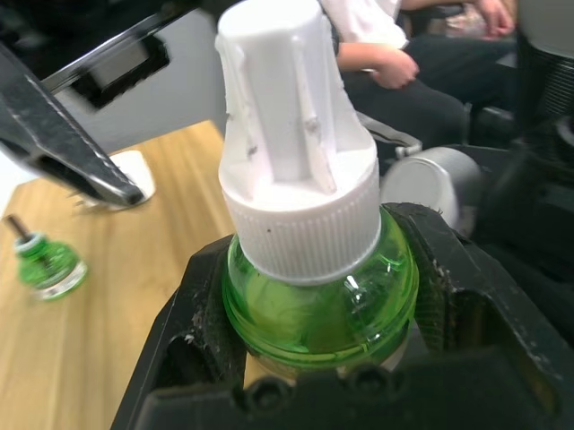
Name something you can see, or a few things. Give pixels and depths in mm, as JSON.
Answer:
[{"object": "seated person", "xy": [395, 63], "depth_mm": 789}]

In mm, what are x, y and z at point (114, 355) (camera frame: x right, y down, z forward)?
(-120, 97, 240)

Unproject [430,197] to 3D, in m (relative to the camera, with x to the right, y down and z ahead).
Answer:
(0.122, -0.015, 0.303)

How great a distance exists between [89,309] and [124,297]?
0.03 m

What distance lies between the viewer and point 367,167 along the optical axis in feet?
0.20

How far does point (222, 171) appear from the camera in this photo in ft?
0.21

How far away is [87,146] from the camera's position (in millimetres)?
83

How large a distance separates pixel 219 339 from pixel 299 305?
0.02m

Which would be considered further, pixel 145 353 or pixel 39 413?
pixel 39 413

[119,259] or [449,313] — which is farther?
[119,259]

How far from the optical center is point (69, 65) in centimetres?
10.8

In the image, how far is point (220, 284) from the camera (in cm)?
7.3

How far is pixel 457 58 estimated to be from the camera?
861 mm

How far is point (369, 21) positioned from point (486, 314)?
36.90 inches

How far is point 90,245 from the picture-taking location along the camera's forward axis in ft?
1.09

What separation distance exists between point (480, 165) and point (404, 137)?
552 millimetres

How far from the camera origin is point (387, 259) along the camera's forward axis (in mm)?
69

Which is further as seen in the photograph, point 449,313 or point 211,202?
point 211,202
